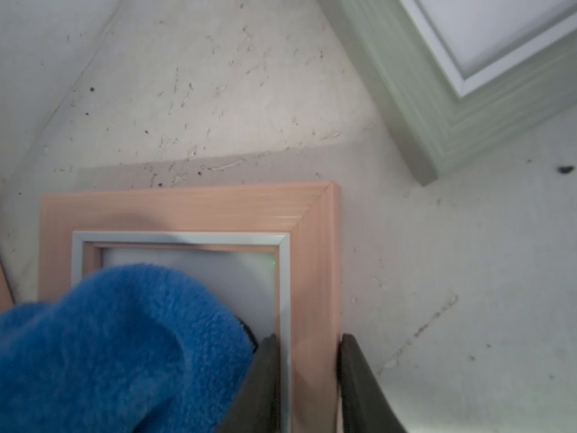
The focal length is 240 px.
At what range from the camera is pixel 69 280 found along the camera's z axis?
122 millimetres

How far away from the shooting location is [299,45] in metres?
0.11

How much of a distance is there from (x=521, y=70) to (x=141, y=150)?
0.16m

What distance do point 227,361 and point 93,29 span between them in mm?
183

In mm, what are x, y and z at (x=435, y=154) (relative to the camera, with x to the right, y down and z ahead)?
(47, -18, 74)

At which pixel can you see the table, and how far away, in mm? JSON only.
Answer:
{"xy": [188, 94], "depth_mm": 126}

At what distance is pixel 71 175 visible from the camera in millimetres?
150

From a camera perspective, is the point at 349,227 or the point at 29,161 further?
the point at 29,161

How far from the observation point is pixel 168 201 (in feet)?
0.34

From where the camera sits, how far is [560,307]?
0.251ft

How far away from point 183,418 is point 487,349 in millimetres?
110

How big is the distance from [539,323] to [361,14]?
0.12 m

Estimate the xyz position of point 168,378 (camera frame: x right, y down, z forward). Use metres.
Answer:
(-0.043, 0.055, 0.092)

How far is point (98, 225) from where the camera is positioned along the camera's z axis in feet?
0.38

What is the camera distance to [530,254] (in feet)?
0.26

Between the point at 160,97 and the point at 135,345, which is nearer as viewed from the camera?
the point at 135,345

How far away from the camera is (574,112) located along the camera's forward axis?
7.5 cm

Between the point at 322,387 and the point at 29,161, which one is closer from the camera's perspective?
the point at 322,387
